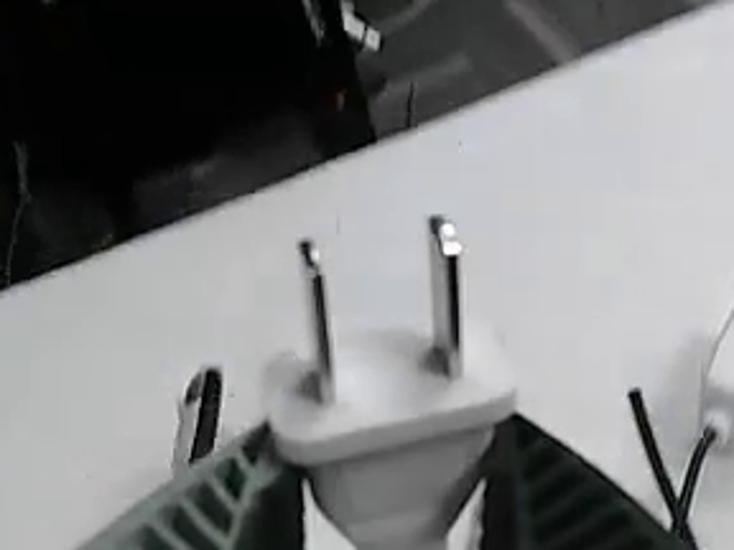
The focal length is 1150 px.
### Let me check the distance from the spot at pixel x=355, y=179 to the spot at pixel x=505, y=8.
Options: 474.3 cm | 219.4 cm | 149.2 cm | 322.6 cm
149.2 cm

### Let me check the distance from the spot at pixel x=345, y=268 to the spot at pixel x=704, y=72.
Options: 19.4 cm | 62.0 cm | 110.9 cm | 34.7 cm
19.4 cm

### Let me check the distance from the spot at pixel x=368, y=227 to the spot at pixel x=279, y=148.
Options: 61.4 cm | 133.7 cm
133.7 cm

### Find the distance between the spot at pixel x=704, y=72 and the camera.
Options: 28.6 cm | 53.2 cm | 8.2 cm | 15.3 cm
53.2 cm

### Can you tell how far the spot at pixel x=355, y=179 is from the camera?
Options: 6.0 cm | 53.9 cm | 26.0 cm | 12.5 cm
53.9 cm

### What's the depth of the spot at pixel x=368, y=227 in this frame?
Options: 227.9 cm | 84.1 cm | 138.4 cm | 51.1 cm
51.1 cm

